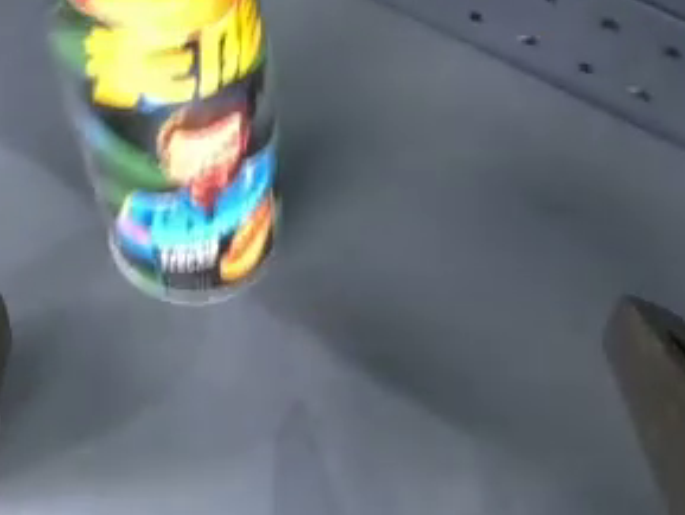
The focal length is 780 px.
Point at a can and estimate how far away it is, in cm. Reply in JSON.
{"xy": [159, 41], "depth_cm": 17.2}
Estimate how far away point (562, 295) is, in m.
0.298
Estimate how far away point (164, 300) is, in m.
0.298
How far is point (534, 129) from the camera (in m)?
0.327
